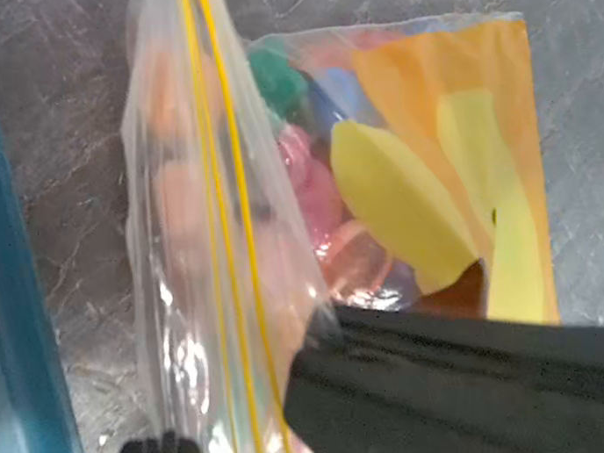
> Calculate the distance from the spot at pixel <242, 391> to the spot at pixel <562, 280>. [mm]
approx 184mm
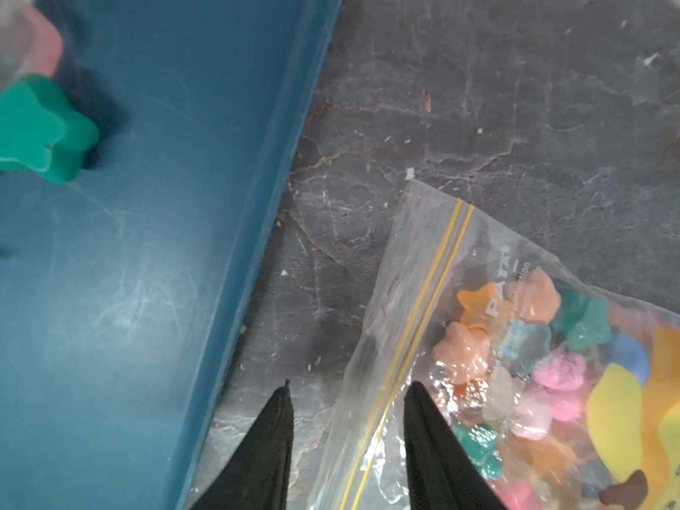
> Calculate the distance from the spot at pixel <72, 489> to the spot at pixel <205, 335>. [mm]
approx 72mm
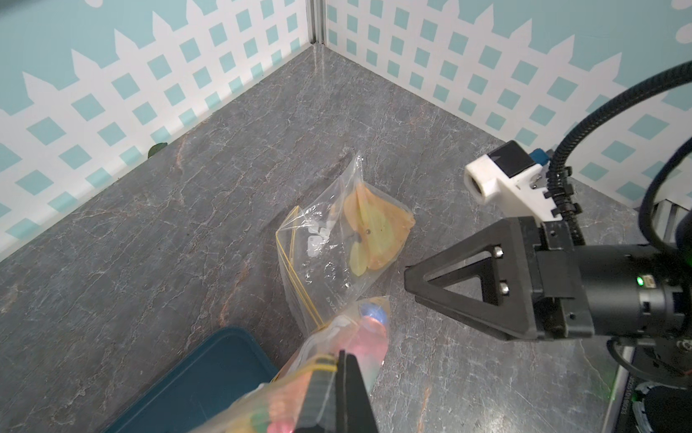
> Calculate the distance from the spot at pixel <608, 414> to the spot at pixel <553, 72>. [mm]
approx 434mm
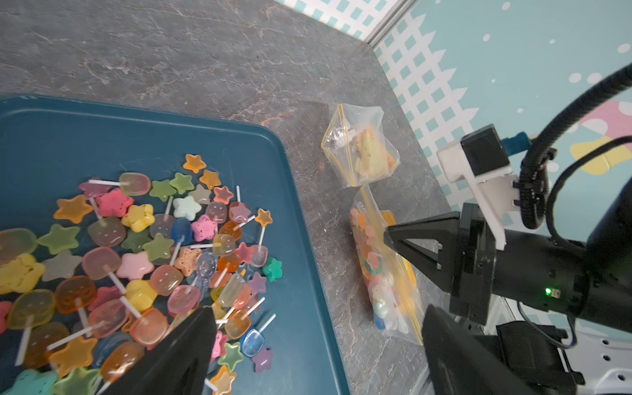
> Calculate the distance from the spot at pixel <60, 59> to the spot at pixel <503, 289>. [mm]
approx 455mm
